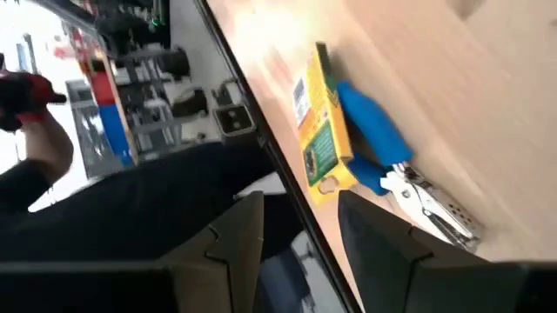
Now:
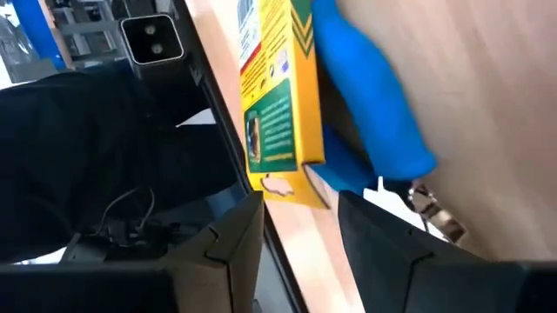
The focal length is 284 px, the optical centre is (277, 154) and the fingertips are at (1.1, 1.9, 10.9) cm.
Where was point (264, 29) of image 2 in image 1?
[311, 100]
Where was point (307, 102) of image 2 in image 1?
[339, 127]
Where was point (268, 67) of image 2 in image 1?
[316, 118]
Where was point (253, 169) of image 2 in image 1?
[312, 182]
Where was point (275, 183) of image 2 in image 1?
[327, 184]
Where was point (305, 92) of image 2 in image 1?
[337, 123]
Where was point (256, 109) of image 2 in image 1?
[311, 144]
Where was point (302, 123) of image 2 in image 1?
[338, 138]
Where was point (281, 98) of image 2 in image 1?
[324, 131]
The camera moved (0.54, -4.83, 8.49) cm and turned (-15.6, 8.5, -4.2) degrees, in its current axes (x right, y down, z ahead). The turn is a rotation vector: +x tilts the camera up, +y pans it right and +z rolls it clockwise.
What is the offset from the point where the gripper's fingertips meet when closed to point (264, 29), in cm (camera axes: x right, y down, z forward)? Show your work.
In image 1: (311, 100)
Lens distortion: small, but the parallax is too slight for a reliable depth
Depth by eye ~ 12.1 cm
Right of the camera = (x - centre x) * depth / focal length = (264 - 277) * 12.1 / 284 = -0.6 cm
Down from the camera = (y - centre y) * depth / focal length = (29 - 154) * 12.1 / 284 = -5.3 cm
Offset = (right, down, depth) - fingertips = (-0.6, -5.3, 12.1) - (1.1, 1.9, 10.9) = (-1.7, -7.2, 1.2) cm
Between the fingers? no
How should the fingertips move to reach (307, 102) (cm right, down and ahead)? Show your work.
In image 1: (339, 127)
Lens distortion: small
Without the rotation = (339, 127) rotated by (15.6, -8.5, 4.2) degrees = (303, 50)
Parallax in y = 50 - 102 = -52 px
Pixels from centre = 50 - 154 = -104 px
Depth = (focal length * move down - pixels from centre * move ahead) / parallax = (284 * (-4.83) - (-104) * 8.49) / (-52) = (-1371.72 - (-882.96)) / (-52) = -488.76 / (-52) = 9.4 cm
Right of the camera = (x - centre x) * depth / focal length = (307 - 277) * 9.4 / 284 = 1.0 cm
Down from the camera = (y - centre y) * depth / focal length = (102 - 154) * 9.4 / 284 = -1.7 cm
Offset = (right, down, depth) - fingertips = (1.0, -1.7, 9.4) - (1.1, 1.9, 10.9) = (-0.1, -3.6, -1.5) cm
Between the fingers? no
